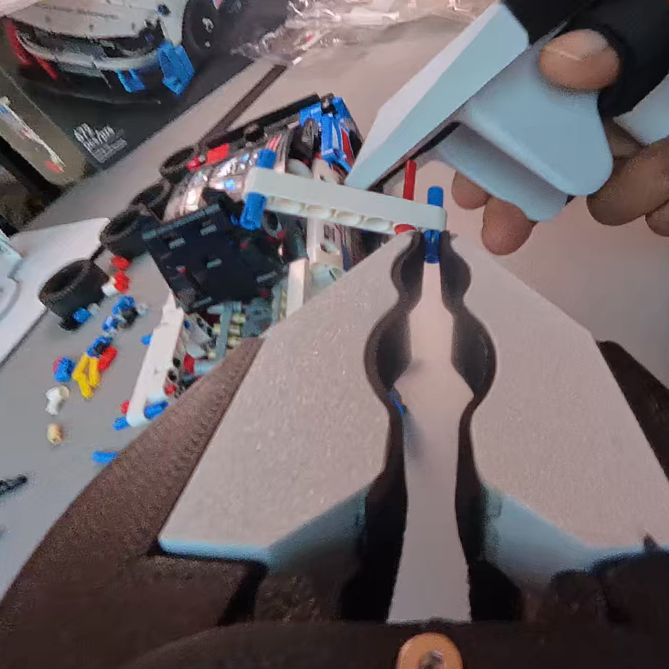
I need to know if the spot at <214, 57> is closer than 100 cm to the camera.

Yes

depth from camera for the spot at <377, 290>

The depth of the spot at <377, 290> is 10.8 cm.

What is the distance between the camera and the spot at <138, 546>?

The range from the camera to the spot at <138, 546> is 7.2 cm.

